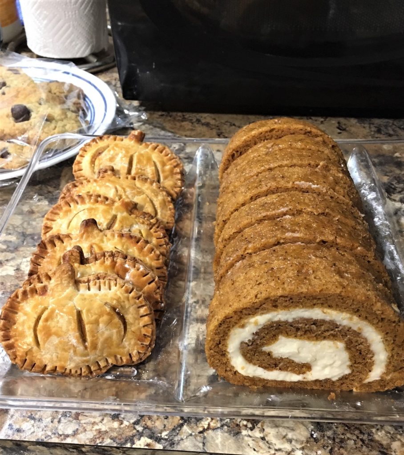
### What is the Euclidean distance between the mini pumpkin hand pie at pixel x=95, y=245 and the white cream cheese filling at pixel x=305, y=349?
148 mm

